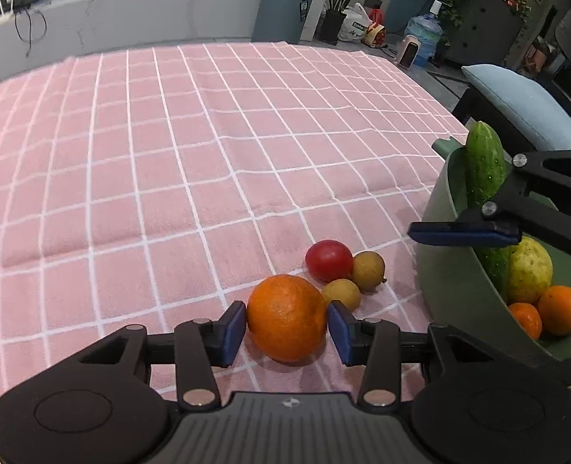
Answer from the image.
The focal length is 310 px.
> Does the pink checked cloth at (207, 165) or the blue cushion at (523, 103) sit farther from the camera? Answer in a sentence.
Of the pink checked cloth at (207, 165) and the blue cushion at (523, 103), the more distant from the viewpoint is the blue cushion.
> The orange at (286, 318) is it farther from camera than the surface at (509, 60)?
No.
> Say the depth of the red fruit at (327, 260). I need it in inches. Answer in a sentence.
The range from the camera to the red fruit at (327, 260) is 7.6 inches.
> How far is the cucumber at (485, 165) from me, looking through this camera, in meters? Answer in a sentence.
Along the camera's viewing axis, the cucumber at (485, 165) is 0.191 meters out.
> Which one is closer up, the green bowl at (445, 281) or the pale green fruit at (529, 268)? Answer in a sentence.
Between the pale green fruit at (529, 268) and the green bowl at (445, 281), the nearer to the camera turns out to be the green bowl.
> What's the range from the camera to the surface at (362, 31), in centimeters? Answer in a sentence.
The distance between the lens and the surface at (362, 31) is 175.6 centimeters.
